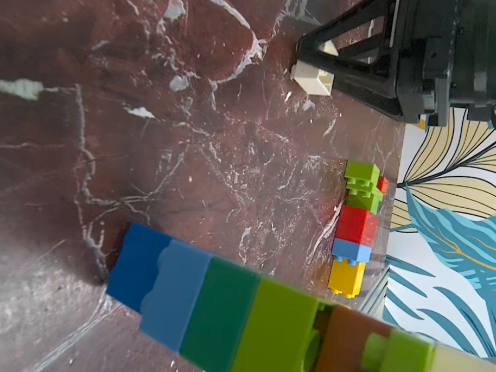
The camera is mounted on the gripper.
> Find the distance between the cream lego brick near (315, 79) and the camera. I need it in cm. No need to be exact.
28 cm, roughly.
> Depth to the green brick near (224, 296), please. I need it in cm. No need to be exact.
Approximately 12 cm.
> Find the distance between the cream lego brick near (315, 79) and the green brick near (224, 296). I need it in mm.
Roughly 206 mm in a straight line.
